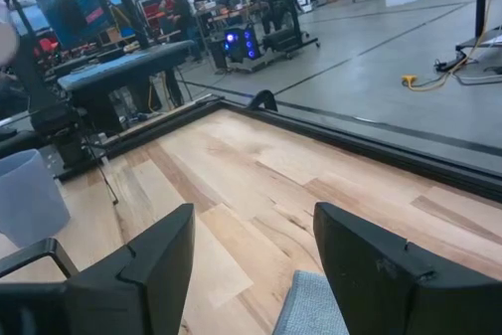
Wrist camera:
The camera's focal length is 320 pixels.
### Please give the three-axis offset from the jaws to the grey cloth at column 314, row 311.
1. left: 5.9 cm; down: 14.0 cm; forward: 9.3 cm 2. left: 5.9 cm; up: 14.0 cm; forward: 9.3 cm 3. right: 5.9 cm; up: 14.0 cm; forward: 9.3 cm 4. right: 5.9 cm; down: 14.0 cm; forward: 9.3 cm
4.

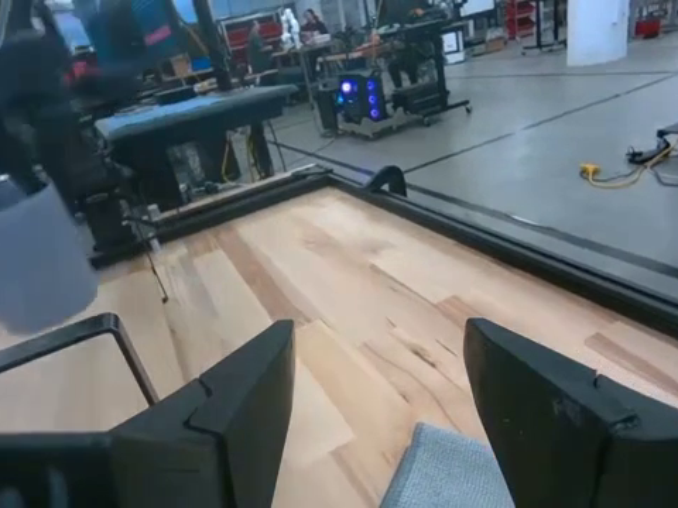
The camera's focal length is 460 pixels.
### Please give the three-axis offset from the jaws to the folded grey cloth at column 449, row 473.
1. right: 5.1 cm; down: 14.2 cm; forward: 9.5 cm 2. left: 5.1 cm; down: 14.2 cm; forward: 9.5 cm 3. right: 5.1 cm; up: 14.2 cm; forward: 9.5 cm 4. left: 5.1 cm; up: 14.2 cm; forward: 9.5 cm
1.

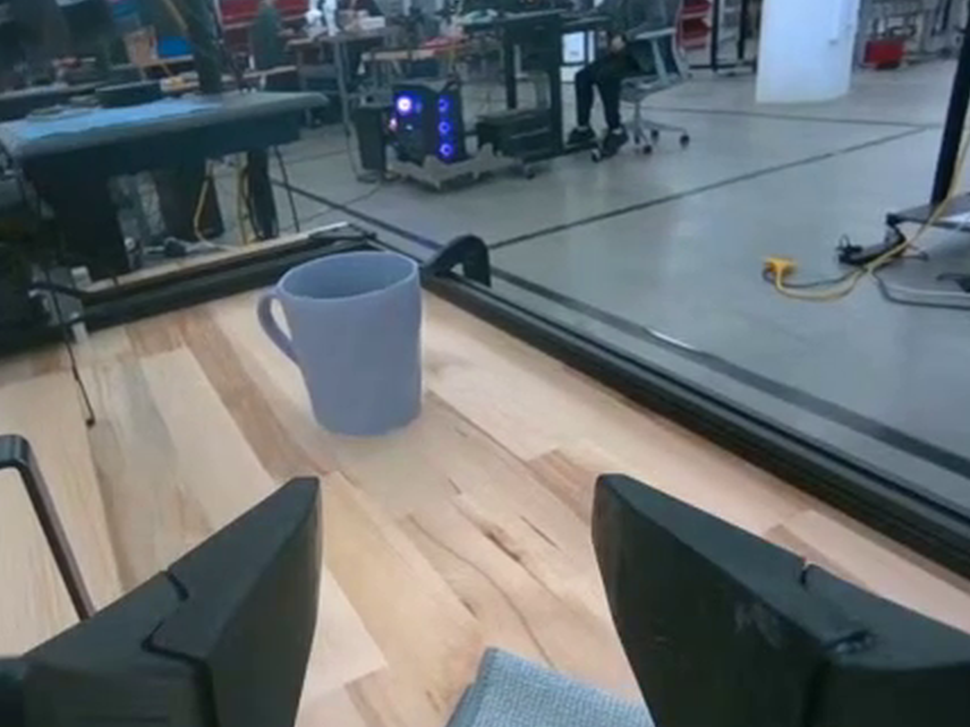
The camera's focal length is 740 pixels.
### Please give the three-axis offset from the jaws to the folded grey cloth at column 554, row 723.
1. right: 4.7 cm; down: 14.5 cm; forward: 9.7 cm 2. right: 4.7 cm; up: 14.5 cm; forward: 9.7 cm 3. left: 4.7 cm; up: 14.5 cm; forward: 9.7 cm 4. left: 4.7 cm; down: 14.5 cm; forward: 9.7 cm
1.

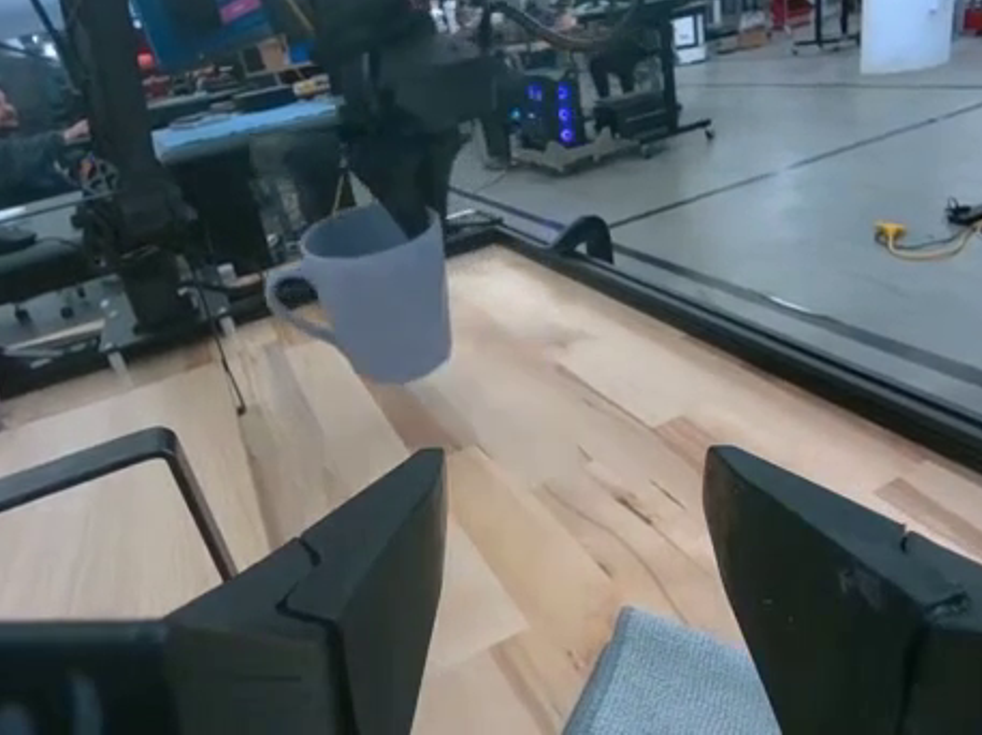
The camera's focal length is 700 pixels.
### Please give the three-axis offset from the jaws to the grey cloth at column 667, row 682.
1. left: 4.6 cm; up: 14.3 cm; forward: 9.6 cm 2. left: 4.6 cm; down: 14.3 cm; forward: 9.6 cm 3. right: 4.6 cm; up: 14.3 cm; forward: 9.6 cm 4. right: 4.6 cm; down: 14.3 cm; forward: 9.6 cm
4.

